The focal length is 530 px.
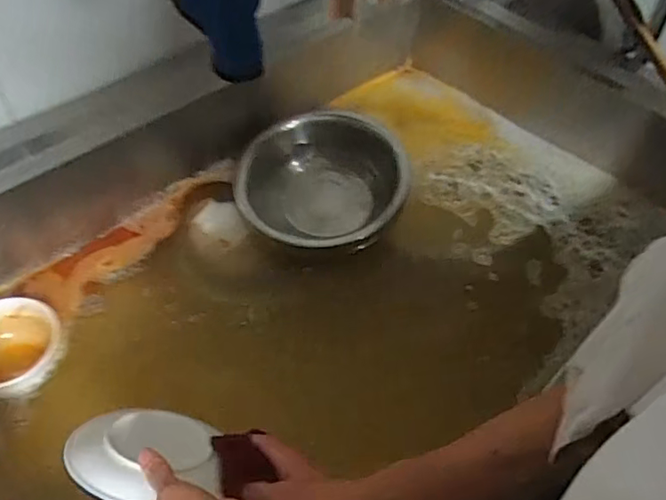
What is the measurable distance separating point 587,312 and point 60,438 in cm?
68.5

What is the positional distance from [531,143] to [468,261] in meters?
0.241

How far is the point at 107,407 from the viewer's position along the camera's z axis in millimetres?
634

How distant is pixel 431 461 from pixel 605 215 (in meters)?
0.572

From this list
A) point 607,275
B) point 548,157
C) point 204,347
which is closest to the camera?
point 204,347

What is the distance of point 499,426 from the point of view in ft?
1.321

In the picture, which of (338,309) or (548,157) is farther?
(548,157)

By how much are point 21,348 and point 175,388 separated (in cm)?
21.1

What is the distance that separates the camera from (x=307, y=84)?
0.885 meters

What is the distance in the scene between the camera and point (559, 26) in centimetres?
82.5

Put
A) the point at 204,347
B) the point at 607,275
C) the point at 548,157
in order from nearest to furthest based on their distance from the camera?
the point at 204,347 < the point at 607,275 < the point at 548,157

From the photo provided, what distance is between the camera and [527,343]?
0.719 meters

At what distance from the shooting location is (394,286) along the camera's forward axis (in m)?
0.751

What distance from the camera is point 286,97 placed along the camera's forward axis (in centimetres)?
91.0

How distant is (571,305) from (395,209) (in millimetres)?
272

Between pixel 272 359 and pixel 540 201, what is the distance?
0.479 m

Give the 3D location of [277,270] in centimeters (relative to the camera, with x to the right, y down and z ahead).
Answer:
(-7.7, 2.9, 74.2)

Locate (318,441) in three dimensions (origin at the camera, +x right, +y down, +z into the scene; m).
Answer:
(-0.018, 0.241, 0.670)

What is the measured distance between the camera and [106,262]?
2.454 feet

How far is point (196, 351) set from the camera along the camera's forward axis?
67.8 cm

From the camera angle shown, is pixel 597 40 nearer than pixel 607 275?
No

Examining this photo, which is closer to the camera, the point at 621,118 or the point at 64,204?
the point at 64,204

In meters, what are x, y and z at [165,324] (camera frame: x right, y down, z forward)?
(-0.221, 0.098, 0.696)
